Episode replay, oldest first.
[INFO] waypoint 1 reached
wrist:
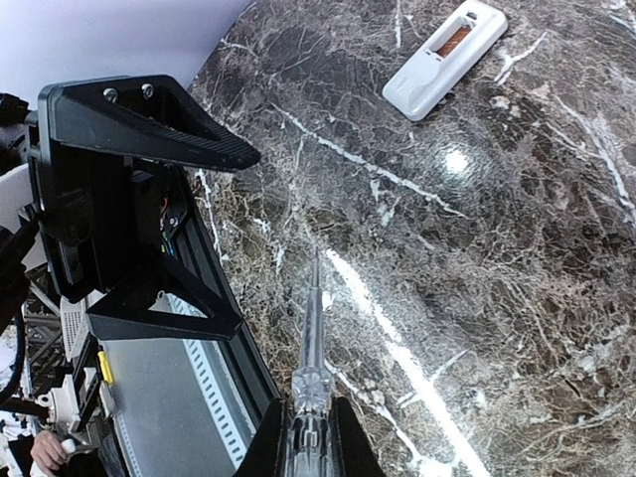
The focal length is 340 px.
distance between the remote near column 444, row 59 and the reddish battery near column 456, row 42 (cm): 2.4
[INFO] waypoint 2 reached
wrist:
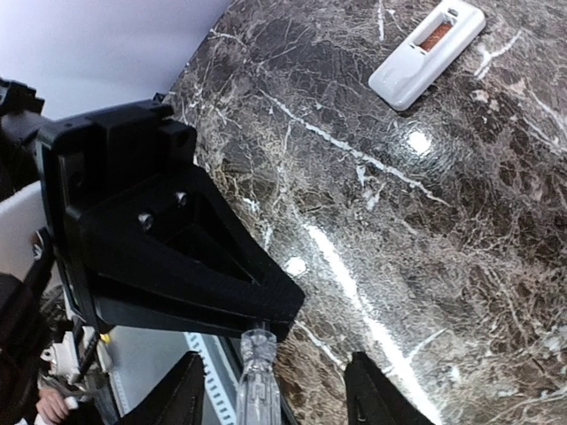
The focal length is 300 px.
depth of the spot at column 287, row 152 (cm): 33.4
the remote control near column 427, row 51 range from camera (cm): 21.8
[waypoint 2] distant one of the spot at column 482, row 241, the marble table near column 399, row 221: marble table near column 399, row 221
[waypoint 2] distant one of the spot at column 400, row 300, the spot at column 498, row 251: spot at column 400, row 300
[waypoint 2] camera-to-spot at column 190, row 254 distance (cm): 13.5
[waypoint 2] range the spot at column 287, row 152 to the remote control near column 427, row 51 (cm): 18.3
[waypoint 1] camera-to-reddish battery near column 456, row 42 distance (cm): 23.8
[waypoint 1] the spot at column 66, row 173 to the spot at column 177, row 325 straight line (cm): 8.4
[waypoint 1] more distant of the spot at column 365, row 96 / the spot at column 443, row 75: spot at column 365, row 96
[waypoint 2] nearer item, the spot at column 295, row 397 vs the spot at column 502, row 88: spot at column 502, row 88
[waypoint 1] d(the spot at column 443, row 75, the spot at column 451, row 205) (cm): 10.8
